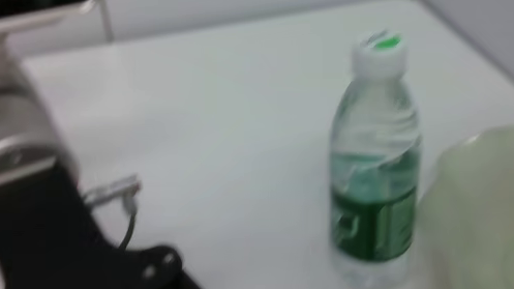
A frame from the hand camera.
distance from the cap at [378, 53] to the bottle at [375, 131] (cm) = 4.9
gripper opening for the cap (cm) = 3.0
